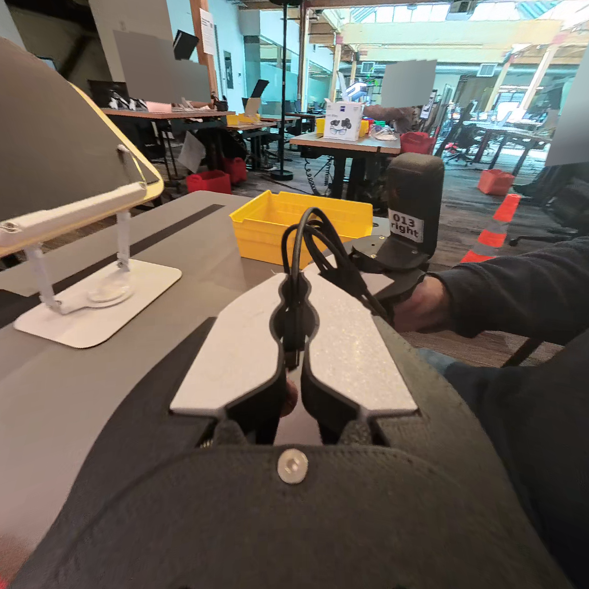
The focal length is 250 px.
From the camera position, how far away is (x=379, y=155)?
167.8 cm

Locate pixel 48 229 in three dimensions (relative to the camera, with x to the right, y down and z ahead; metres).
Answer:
(-0.301, -0.082, 0.304)

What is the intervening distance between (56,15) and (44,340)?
833.6cm

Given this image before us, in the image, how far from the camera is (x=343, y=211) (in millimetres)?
639

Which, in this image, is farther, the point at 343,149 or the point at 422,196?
the point at 343,149

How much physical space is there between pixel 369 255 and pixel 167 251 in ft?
1.71

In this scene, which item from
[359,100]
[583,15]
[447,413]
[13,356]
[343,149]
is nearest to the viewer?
[447,413]

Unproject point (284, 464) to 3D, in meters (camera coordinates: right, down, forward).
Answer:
(-0.002, 0.034, 0.051)

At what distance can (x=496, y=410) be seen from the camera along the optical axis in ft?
0.88

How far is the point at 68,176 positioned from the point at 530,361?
6.071ft

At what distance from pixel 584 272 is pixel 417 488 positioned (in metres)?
0.41

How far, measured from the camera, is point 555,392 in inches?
8.79

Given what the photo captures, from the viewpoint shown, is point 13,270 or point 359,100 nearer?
point 13,270

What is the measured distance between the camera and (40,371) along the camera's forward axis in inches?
13.10

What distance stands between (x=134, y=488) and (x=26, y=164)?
0.46m

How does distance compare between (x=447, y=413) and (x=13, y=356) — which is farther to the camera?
(x=13, y=356)

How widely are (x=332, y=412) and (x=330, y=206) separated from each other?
2.098 feet

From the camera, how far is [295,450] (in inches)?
2.03

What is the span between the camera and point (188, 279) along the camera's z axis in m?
0.51

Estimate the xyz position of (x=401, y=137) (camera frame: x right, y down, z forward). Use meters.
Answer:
(0.959, -1.400, 2.185)

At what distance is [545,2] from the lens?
431.4 centimetres

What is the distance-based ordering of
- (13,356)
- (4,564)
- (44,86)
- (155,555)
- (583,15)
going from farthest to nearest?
(583,15) > (44,86) > (13,356) > (4,564) > (155,555)

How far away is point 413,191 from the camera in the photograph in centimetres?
21.1
